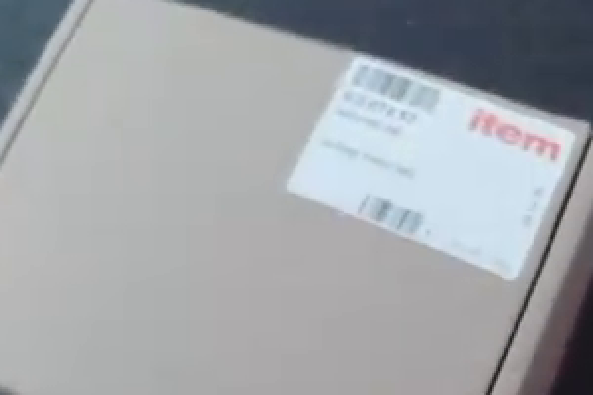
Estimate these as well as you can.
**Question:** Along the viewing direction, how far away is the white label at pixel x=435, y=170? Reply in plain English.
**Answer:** From the lens, the white label at pixel x=435, y=170 is about 28.9 centimetres away.

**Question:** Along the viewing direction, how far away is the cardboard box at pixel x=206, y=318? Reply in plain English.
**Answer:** From the lens, the cardboard box at pixel x=206, y=318 is about 28.7 centimetres away.

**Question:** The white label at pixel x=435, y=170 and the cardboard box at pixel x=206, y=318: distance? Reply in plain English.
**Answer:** From the white label at pixel x=435, y=170 to the cardboard box at pixel x=206, y=318 it is 7.2 centimetres.

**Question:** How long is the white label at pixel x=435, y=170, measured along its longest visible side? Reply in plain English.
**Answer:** The overall length of the white label at pixel x=435, y=170 works out to 6.8 centimetres.

